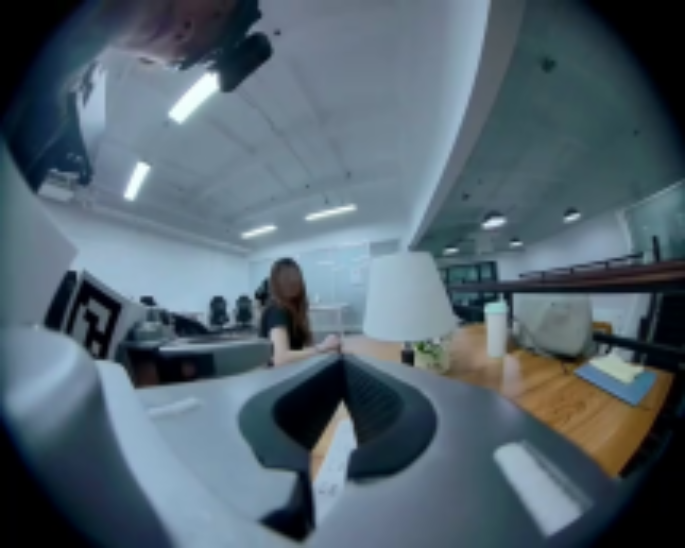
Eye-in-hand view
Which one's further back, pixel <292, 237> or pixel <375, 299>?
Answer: I think pixel <292, 237>.
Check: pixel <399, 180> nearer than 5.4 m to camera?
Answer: yes
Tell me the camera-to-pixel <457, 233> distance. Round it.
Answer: Roughly 5.1 m from the viewpoint.
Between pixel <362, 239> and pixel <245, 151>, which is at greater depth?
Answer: Pixel <362, 239> is more distant.
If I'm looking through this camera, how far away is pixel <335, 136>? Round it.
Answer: I'd estimate 2.3 m.
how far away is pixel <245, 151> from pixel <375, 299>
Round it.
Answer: 3.6 m or so.
